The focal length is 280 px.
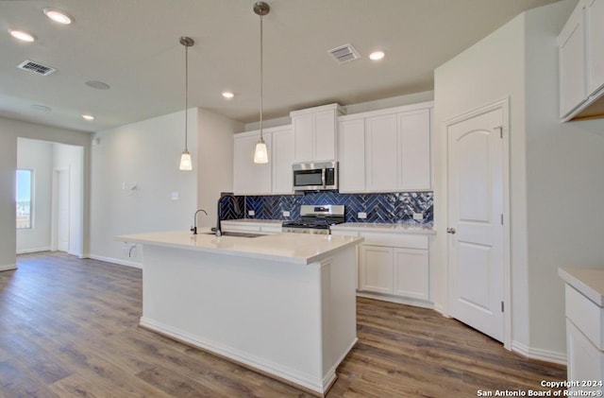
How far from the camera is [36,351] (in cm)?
232

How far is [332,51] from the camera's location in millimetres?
2736

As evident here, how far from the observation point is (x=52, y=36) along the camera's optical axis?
245 cm

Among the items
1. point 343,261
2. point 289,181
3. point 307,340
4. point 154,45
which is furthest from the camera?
point 289,181

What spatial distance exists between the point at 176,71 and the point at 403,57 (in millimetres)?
2455

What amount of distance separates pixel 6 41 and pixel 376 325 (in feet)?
14.1

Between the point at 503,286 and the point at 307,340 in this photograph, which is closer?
the point at 307,340

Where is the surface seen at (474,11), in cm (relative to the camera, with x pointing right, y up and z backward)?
(134, 145, -218)

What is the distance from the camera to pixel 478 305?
2586 mm

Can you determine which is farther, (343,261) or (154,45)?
(154,45)

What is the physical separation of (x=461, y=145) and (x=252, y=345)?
102 inches

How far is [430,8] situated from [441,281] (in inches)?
99.9

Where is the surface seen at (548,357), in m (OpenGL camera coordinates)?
(1.84, -1.18, -2.09)

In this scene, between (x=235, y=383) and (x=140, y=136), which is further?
(x=140, y=136)

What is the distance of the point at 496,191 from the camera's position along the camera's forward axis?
2.40m

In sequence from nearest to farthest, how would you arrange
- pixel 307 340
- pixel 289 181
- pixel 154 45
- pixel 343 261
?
pixel 307 340
pixel 343 261
pixel 154 45
pixel 289 181

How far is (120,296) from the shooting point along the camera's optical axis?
11.9ft

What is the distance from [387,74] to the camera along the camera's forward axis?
10.6 feet

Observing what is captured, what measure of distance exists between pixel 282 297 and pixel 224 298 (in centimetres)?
55

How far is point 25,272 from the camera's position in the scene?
15.8ft

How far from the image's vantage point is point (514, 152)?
225 centimetres

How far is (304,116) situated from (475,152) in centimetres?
237

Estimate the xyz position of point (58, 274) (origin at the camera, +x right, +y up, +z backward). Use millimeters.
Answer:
(-4074, -1266, -4707)
